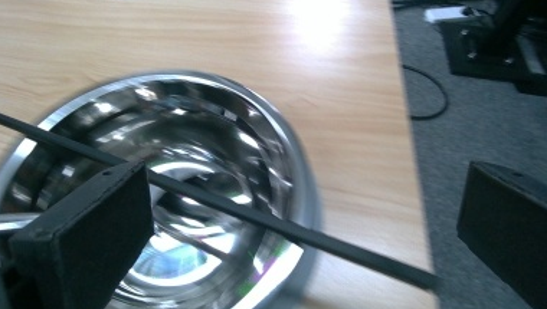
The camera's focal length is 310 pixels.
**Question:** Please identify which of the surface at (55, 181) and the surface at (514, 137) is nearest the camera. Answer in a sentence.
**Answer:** Checking the surface at (55, 181) against the surface at (514, 137), the one with less depth is the surface at (55, 181).

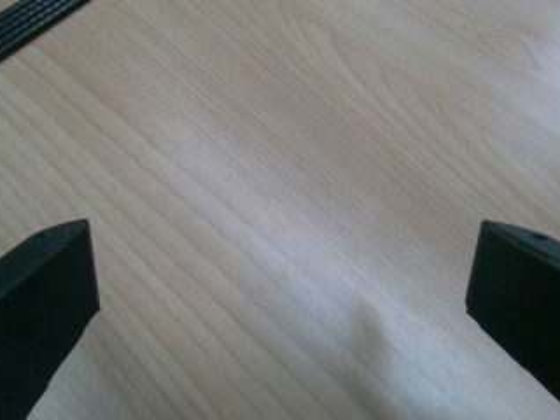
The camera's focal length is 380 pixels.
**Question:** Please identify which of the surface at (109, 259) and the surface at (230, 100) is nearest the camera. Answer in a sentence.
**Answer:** Checking the surface at (109, 259) against the surface at (230, 100), the one with less depth is the surface at (109, 259).

